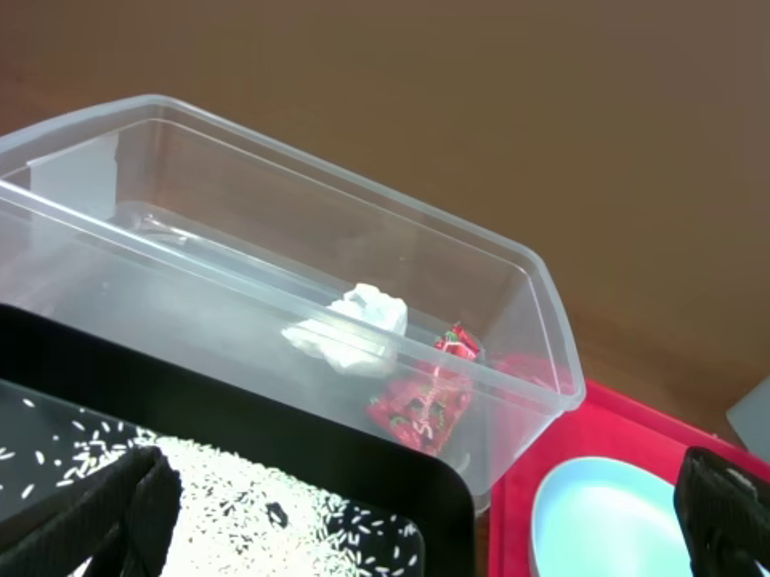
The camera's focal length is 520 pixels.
the black tray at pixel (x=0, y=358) L/R of the jaws: Left
fingertips to the black tray along approach axis: 5.6 inches
